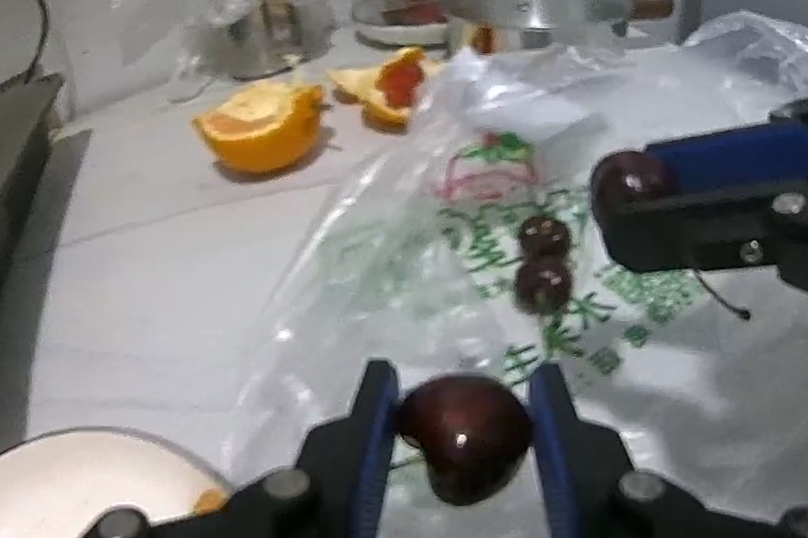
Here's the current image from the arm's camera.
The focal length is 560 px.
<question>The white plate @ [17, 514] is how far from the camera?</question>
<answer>15.8 cm.</answer>
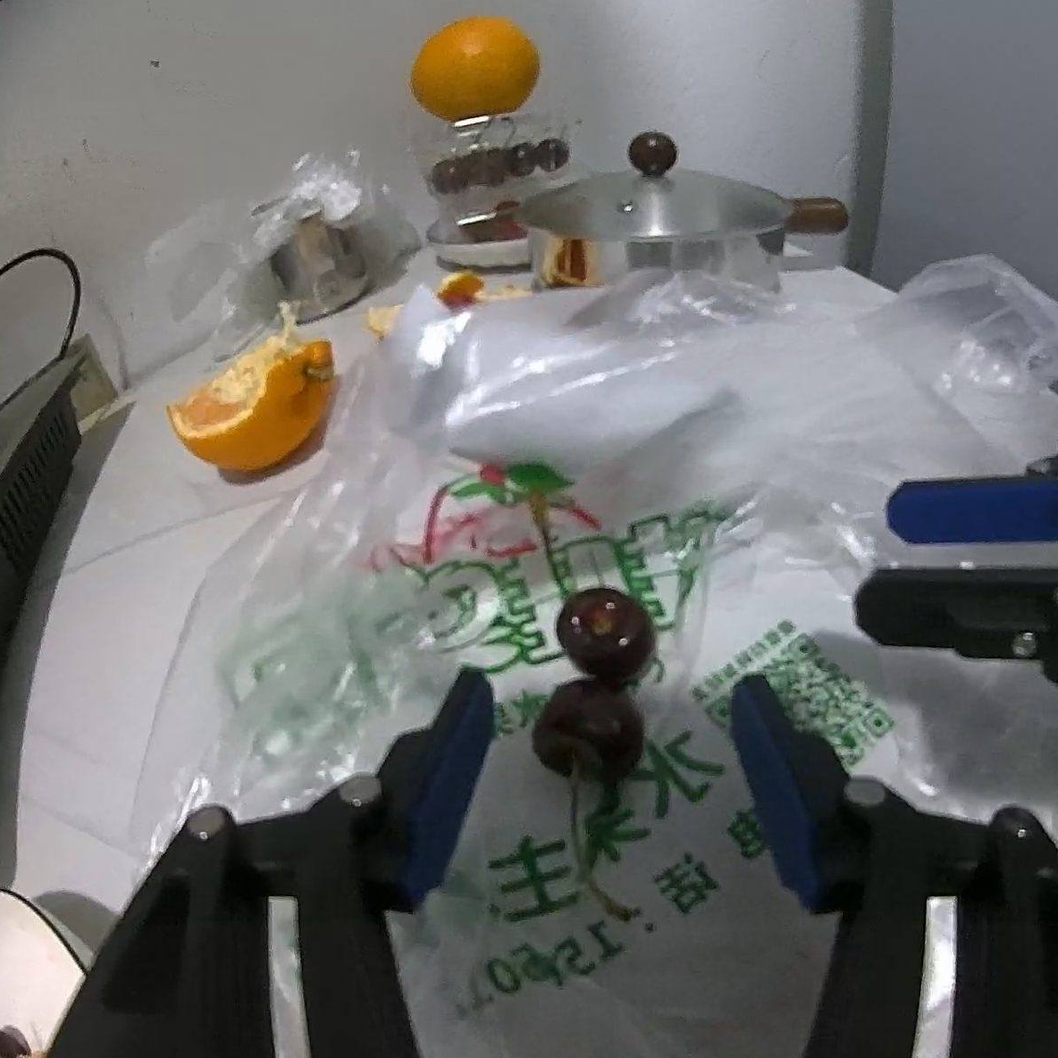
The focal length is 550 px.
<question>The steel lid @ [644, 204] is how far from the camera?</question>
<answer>25.9 cm.</answer>
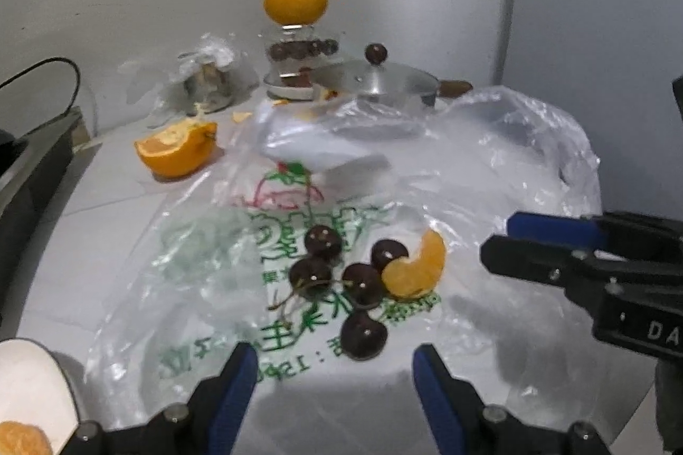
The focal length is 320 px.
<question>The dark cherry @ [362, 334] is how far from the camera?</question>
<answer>17.2 cm.</answer>
